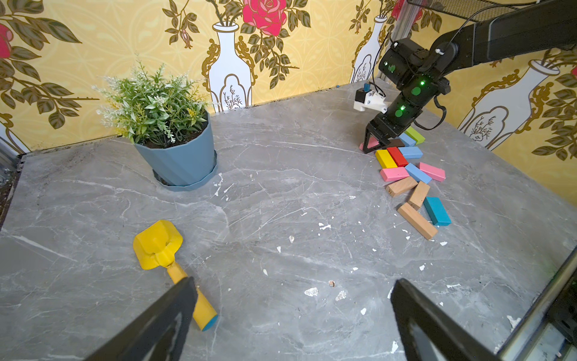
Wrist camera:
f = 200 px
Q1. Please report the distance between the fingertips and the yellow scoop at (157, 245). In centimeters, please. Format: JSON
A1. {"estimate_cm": 32.0}

